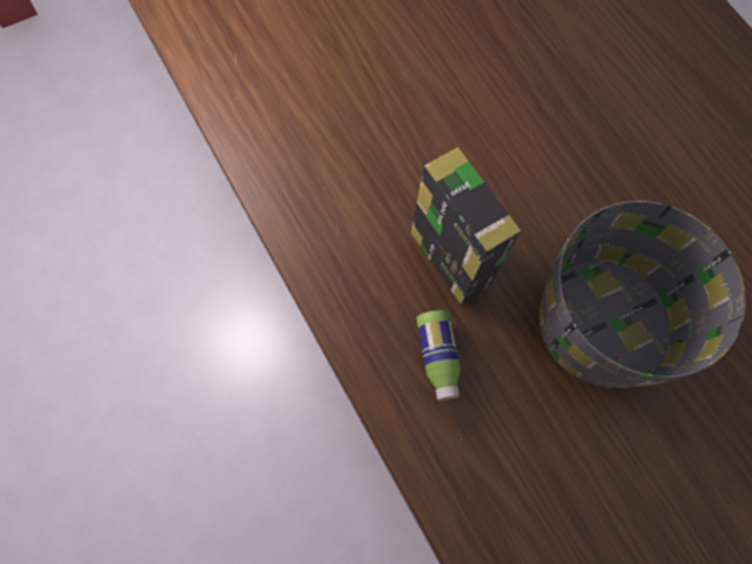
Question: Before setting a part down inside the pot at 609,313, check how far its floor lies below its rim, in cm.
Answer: 16.3 centimeters.

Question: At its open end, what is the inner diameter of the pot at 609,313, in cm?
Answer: 22.6 centimeters.

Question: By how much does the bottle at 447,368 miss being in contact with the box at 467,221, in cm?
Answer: 3.0 centimeters.

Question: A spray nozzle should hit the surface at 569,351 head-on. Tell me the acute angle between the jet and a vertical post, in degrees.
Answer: 84°.

